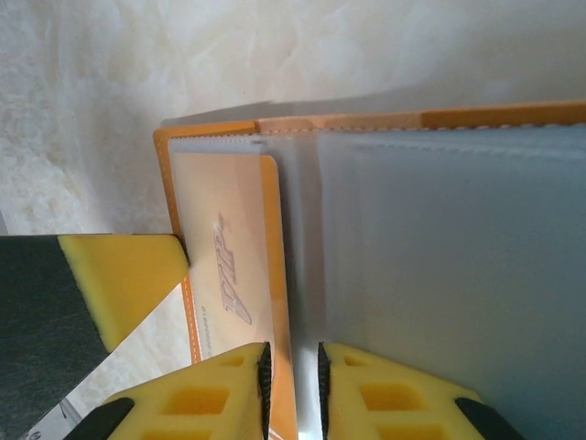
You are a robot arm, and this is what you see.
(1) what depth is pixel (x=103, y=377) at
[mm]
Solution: Estimated at 308 millimetres.
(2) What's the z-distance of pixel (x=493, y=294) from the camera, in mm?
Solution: The camera is 59 millimetres from pixel (x=493, y=294).
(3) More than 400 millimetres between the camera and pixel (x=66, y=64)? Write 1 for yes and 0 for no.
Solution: 0
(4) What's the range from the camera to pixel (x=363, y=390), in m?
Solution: Somewhere near 0.069 metres.
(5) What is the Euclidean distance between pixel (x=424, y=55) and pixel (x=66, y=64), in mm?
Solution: Somewhere around 181 millimetres.
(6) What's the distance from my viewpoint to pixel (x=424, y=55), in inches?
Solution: 2.5 inches, roughly.
